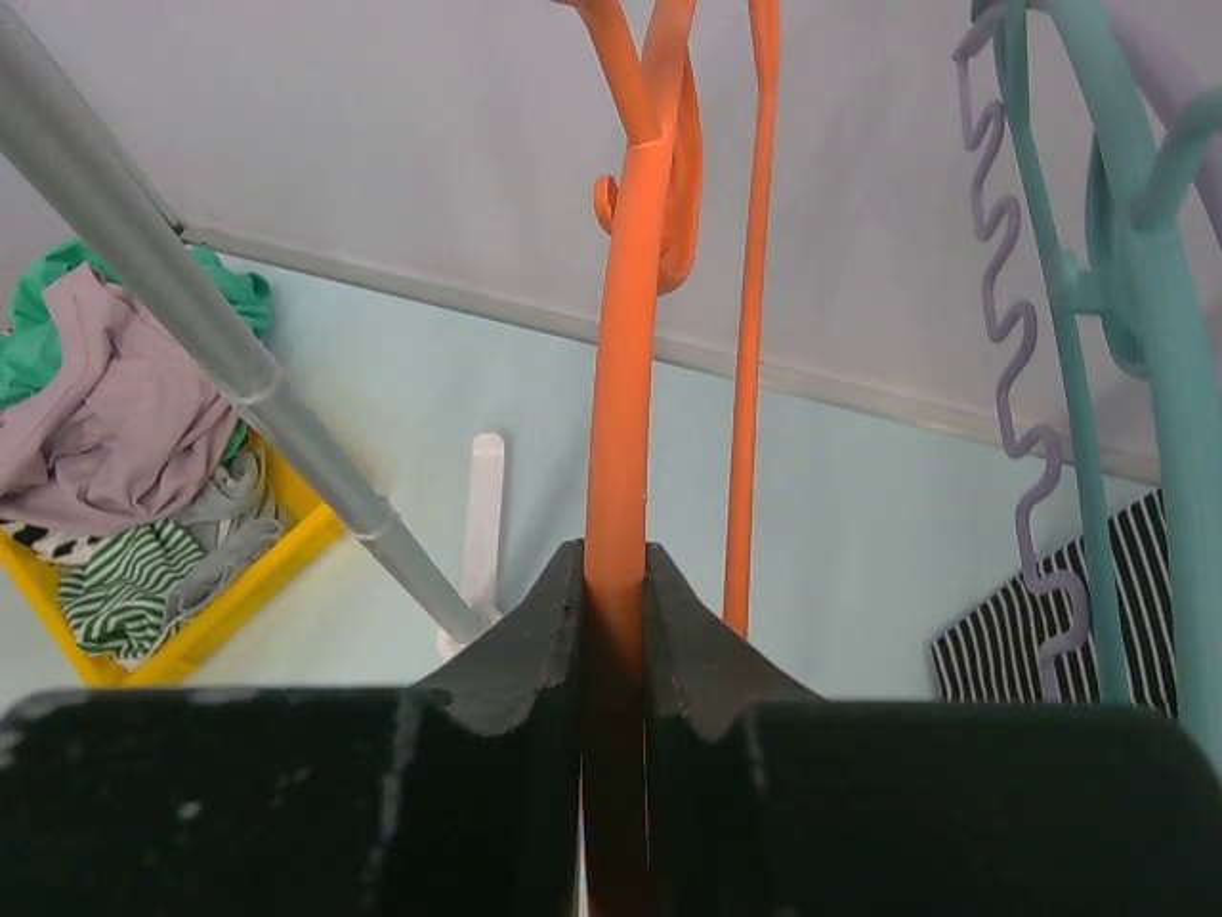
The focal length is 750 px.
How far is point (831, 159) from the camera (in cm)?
49.8
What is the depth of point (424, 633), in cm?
61.0
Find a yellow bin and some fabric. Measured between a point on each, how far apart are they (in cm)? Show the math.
Yellow bin: pixel (316, 526), depth ≈ 60.2 cm
Fabric: pixel (121, 440), depth ≈ 61.2 cm
Offset in the image plane ≈ 18.1 cm
Depth offset = 61.2 − 60.2 = 1.0 cm
Straight-line distance = √(offset in the image plane² + depth offset²) = √(18.1² + 1.0²) = 18.1 cm
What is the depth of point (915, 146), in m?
0.468
